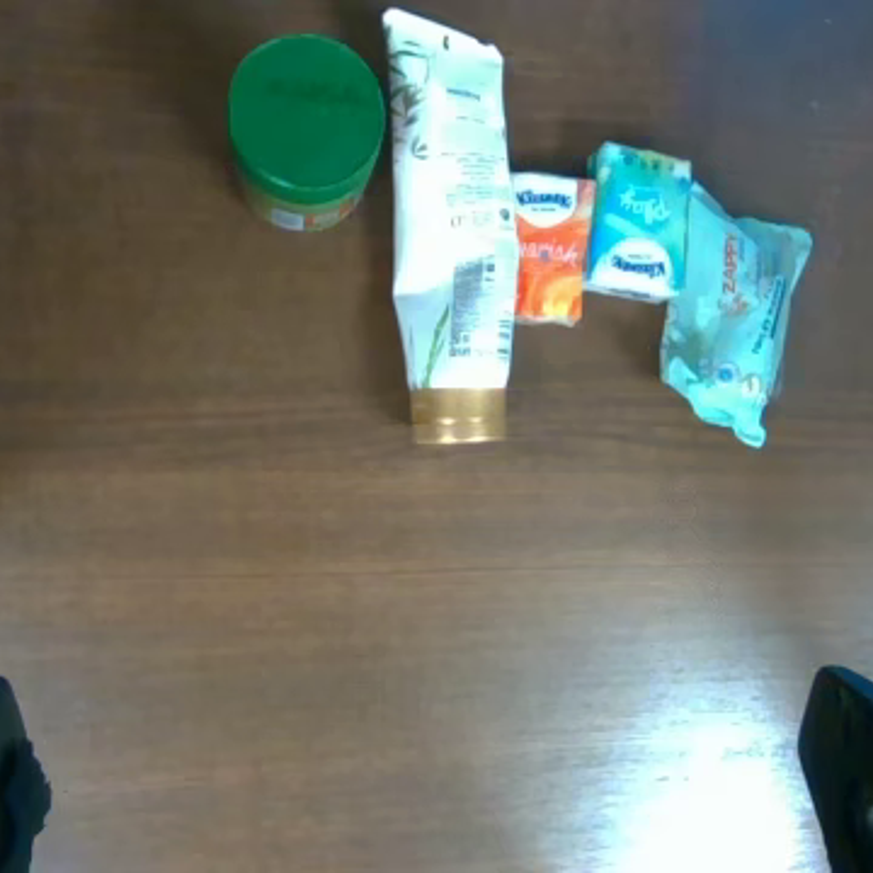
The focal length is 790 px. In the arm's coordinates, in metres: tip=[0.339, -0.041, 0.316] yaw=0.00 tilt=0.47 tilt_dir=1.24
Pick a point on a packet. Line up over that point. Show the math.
Packet: pixel (726, 316)
Where the gripper would land: (317, 495)
Gap right in the image ≈ 0.210 m
Gap up in the image ≈ 0.096 m
Image right, in the arm's axes = (cos(yaw), sin(yaw)) = (cos(0.00), sin(0.00)) = (1.000, 0.000)
Image up, in the arm's axes = (-sin(yaw), cos(yaw)) = (0.000, 1.000)
Move = gap right · image right + gap up · image up = 0.210 · (1.000, 0.000) + 0.096 · (0.000, 1.000) = (0.210, 0.096) m
New position = tip + move = (0.339, -0.041) + (0.210, 0.096) = (0.549, 0.055) m
Length of the move = √(0.210² + 0.096²) = 0.231 m
Already lined up (within 0.02 m)? 0.231 ≥ 0.02, so no
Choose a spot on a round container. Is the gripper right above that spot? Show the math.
Round container: pixel (306, 100)
Where the gripper would land: (317, 495)
Gap right in the image ≈ -0.009 m
Gap up in the image ≈ 0.172 m
Image right, in the arm's axes = (cos(yaw), sin(yaw)) = (cos(0.00), sin(0.00)) = (1.000, 0.000)
Image up, in the arm's axes = (-sin(yaw), cos(yaw)) = (0.000, 1.000)
Move = gap right · image right + gap up · image up = -0.009 · (1.000, 0.000) + 0.172 · (0.000, 1.000) = (-0.009, 0.172) m
New position = tip + move = (0.339, -0.041) + (-0.009, 0.172) = (0.330, 0.131) m
Length of the move = √((-0.009)² + 0.172²) = 0.172 m
Lined up (within 0.02 m)? 0.172 ≥ 0.02, so no
